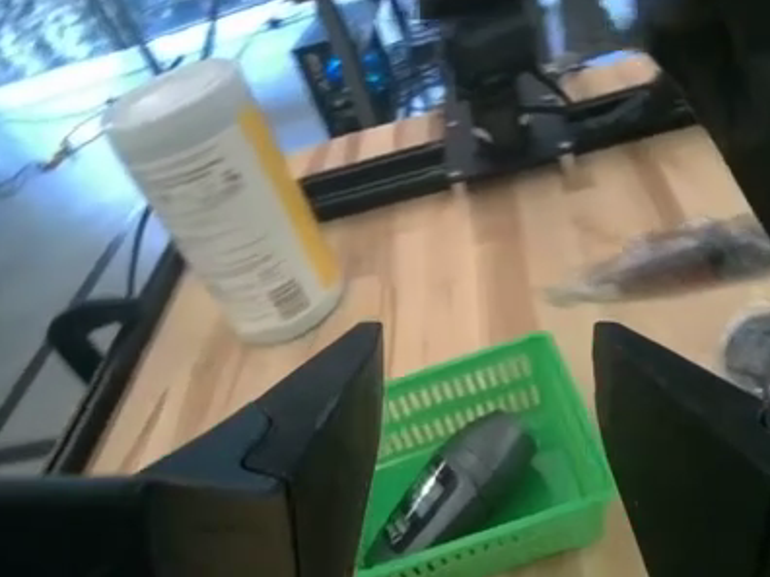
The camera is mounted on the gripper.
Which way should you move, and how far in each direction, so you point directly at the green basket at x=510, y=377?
3.2 cm right / 15.6 cm down.
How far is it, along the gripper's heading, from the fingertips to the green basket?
23.2 cm.
